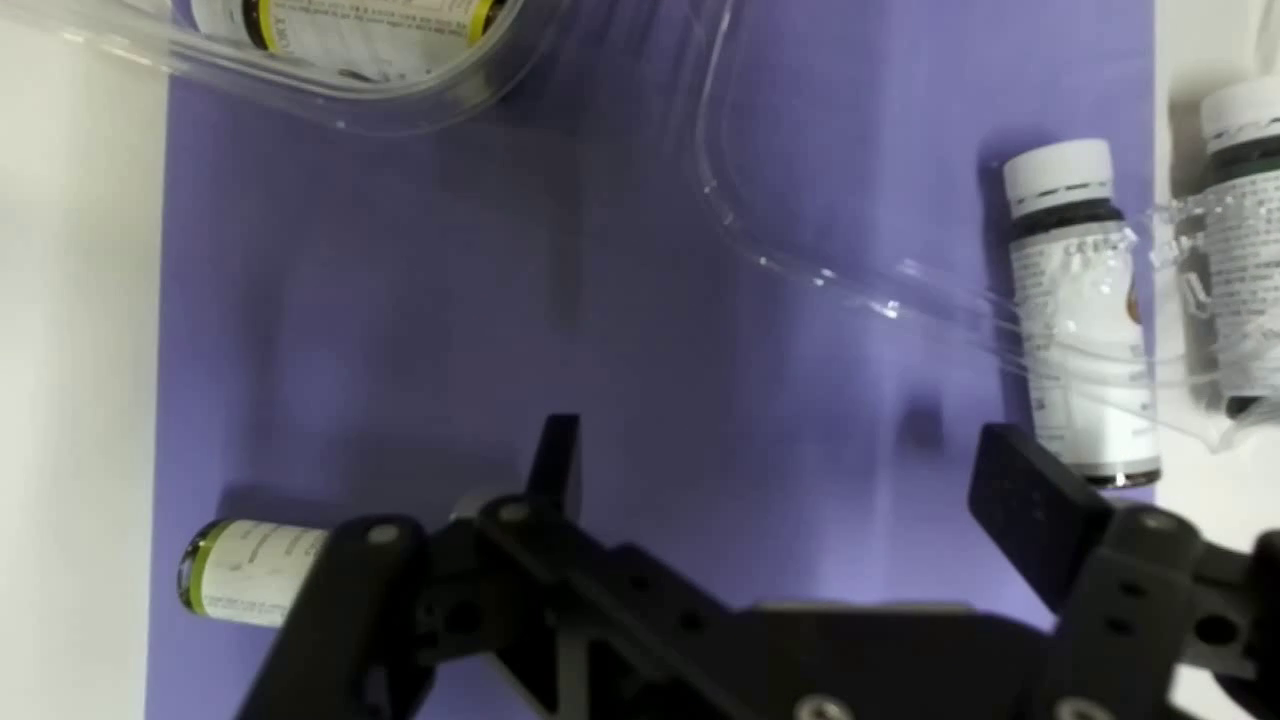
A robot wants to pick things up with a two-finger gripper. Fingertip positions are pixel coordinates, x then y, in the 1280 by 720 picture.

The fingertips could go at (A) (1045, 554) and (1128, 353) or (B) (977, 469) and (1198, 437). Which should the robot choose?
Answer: B

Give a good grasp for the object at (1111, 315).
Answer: [[968, 333], [1154, 307]]

